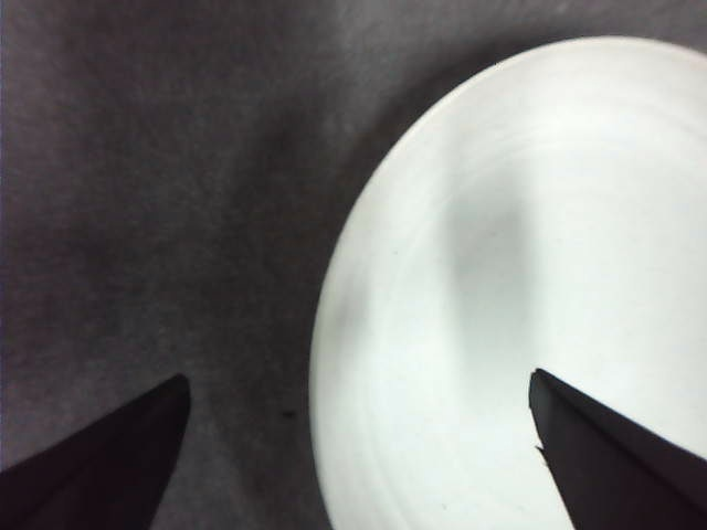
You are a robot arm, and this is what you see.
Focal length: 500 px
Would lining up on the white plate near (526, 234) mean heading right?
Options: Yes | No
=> Yes
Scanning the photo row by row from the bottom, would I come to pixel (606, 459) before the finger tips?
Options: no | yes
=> yes
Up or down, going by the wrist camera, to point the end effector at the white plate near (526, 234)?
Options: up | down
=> up
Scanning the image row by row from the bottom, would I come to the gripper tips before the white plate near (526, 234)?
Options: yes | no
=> yes
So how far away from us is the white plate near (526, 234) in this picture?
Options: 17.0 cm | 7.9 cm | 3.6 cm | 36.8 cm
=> 17.0 cm
